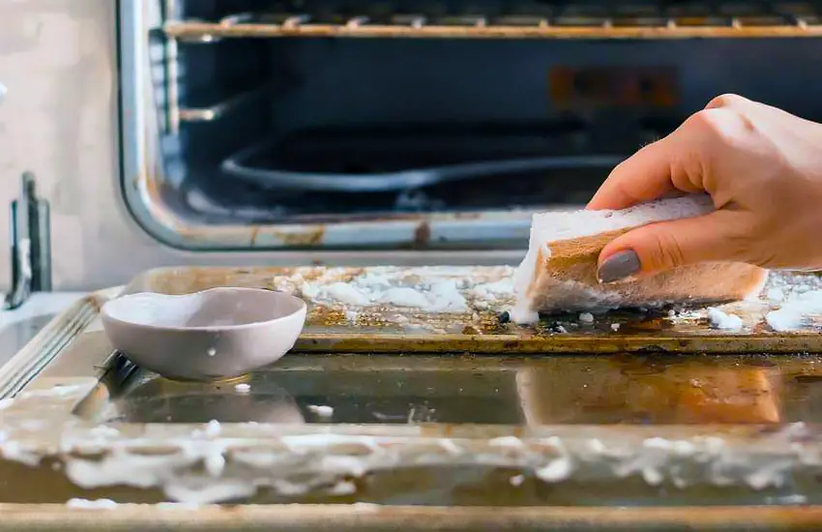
How far from point (x=111, y=233) is the white ceramic bowl @ (x=205, y=331)? A rough figure will do.

approx. 30 cm

Of point (x=65, y=128) and the white ceramic bowl, which sits deeper in the scene?

point (x=65, y=128)

In this picture, how far from the camera is point (x=512, y=394)? A rough figure will do.

approx. 77 cm

Point (x=310, y=452) is how far from the camera? A rough figure will do.

approx. 70 cm

